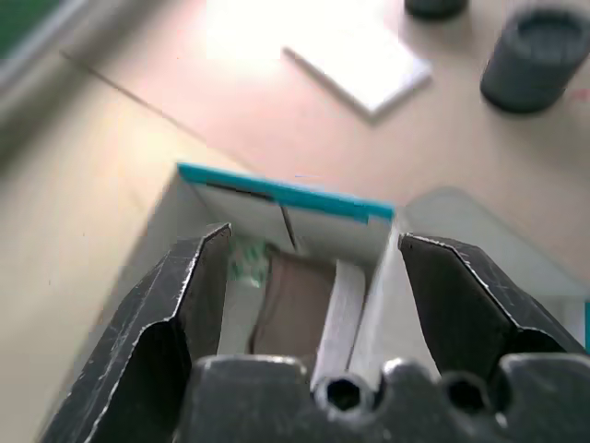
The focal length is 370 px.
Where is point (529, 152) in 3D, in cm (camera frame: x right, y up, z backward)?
(19.4, 5.6, -29.8)

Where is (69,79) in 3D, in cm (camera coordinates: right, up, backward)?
(-25.9, 16.4, -42.0)

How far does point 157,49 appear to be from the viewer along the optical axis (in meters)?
0.429

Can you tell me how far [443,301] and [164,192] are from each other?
18.4 cm

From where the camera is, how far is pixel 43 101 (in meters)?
0.408

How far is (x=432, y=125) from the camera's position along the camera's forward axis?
1.064ft

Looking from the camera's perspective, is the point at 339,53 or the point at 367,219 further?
the point at 339,53

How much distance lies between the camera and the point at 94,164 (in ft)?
1.182

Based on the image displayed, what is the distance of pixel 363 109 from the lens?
34.3 cm

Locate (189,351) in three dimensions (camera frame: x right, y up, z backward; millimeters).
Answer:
(-18, -22, -63)

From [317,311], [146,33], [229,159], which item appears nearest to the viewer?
[317,311]

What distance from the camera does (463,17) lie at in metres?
0.376

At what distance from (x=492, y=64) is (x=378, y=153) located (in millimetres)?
121

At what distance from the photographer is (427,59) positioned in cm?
35.9

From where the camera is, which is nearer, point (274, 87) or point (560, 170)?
point (560, 170)

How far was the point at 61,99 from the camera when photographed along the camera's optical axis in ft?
1.338

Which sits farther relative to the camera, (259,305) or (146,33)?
(146,33)

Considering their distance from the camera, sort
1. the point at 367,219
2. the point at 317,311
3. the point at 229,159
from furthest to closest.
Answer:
the point at 229,159
the point at 317,311
the point at 367,219

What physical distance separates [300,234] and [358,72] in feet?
0.643

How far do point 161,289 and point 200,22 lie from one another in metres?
0.464

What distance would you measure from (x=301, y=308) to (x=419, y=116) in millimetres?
202

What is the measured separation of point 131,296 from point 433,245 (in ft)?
0.214

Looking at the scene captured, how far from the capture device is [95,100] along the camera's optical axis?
0.402 m
